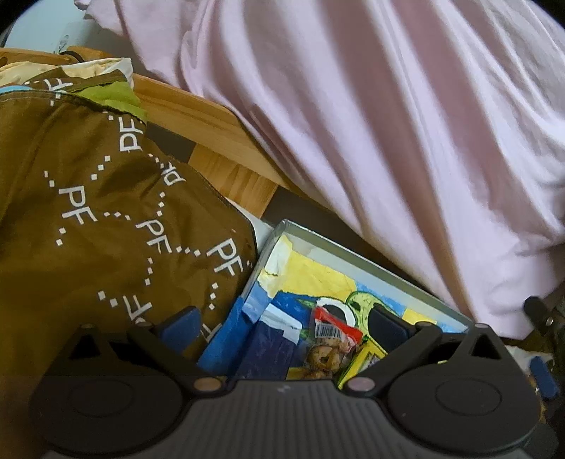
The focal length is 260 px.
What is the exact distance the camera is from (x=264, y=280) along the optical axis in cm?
25.2

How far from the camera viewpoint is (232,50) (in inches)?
10.21

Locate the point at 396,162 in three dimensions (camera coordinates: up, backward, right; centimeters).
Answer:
(9.4, -27.1, 12.8)

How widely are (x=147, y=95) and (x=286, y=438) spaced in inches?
14.94

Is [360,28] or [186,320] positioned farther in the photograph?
[360,28]

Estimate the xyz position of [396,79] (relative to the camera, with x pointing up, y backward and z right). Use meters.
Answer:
(0.180, -0.224, 0.121)

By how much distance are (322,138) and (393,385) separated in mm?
263

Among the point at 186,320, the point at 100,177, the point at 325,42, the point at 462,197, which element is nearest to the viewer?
the point at 186,320

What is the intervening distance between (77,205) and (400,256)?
0.339 meters

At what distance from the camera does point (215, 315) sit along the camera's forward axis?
203mm

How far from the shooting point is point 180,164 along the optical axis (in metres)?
0.244

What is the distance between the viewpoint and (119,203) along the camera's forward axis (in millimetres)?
174

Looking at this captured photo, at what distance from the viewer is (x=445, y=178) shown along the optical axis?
28.1 cm

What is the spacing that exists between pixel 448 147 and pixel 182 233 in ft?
1.138

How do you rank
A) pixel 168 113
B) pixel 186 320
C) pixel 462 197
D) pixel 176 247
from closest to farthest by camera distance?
pixel 186 320 < pixel 176 247 < pixel 168 113 < pixel 462 197

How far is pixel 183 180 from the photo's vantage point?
0.224 metres

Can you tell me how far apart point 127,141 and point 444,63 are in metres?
0.386

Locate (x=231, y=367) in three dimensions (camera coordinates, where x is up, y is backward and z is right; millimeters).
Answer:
(-84, -162, -37)

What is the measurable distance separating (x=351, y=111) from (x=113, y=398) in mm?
310

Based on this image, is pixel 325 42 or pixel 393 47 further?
pixel 325 42

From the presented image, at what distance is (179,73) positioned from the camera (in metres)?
0.291

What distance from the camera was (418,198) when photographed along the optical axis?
0.277m
